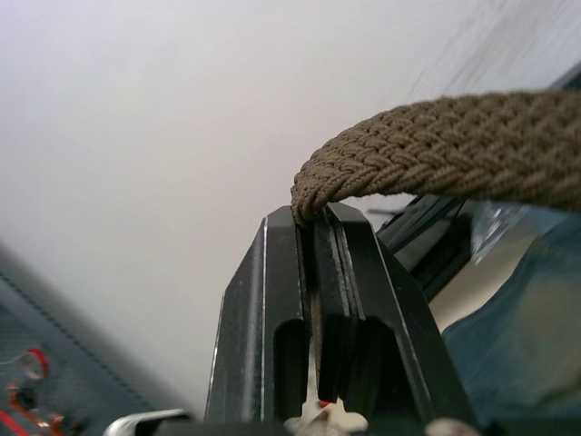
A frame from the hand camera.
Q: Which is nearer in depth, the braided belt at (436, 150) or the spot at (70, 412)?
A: the braided belt at (436, 150)
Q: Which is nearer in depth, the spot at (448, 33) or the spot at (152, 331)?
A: the spot at (448, 33)
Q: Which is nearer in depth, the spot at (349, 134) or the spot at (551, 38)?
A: the spot at (349, 134)
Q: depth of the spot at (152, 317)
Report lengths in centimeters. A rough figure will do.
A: 88 centimeters
